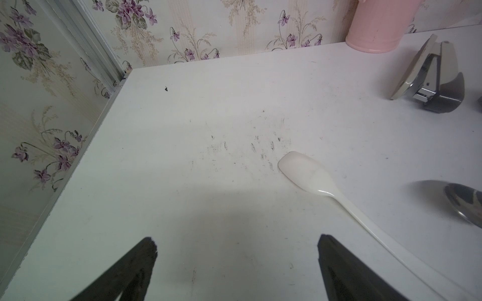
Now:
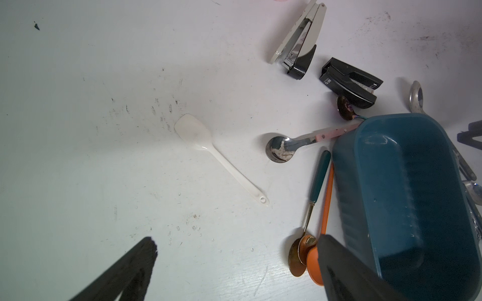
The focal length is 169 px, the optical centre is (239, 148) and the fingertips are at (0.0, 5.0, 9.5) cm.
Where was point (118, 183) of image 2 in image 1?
[203, 233]
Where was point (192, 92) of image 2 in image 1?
[297, 130]
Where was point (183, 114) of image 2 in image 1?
[288, 152]
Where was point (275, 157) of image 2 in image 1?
[475, 219]
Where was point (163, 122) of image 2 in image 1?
[264, 159]
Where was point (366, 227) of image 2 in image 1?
out of view
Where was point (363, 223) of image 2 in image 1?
out of view
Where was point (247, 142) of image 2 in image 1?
[392, 192]
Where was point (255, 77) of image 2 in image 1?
[376, 114]
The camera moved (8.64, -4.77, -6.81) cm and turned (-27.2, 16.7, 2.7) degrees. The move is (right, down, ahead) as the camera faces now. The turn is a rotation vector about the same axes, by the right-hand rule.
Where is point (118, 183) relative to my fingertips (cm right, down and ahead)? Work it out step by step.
Match in image 1: (203, 233)
Lens distortion: small
Corrected for the turn = (203, 233) rotated by (27.2, -16.7, -2.7) degrees = (156, 153)
Shift in x = 156 - 118 = 38 px
Pixels from centre = 156 - 239 = -83 px
Depth = (focal length × move right - pixels from centre × move ahead) / shift = (169 × 8.64 - (-83) × (-6.81)) / 38 = (1460.16 - 565.23) / 38 = 894.93 / 38 = 23.6 cm
Right of the camera ≈ -16.9 cm
Down from the camera ≈ 4.6 cm
Offset = (right, down, depth) - fingertips = (-16.9, 4.6, 23.6) - (0.0, 5.0, 9.5) = (-16.9, -0.4, 14.1) cm
Between the fingers? no
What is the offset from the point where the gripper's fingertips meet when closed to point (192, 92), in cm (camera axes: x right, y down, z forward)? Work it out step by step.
Match in image 1: (297, 130)
Lens distortion: small
Corrected for the turn = (297, 130) rotated by (27.2, -16.7, -2.7) degrees = (247, 39)
Shift in x = 247 - 192 = 55 px
Pixels from centre = 247 - 239 = 8 px
Depth = (focal length × move right - pixels from centre × move ahead) / shift = (169 × 8.64 - 8 × (-6.81)) / 55 = (1460.16 - (-54.48)) / 55 = 1514.64 / 55 = 27.5 cm
Right of the camera ≈ -7.5 cm
Down from the camera ≈ -8.6 cm
Offset = (right, down, depth) - fingertips = (-7.5, -8.6, 27.5) - (0.0, 5.0, 9.5) = (-7.5, -13.6, 18.0) cm
Between the fingers? no
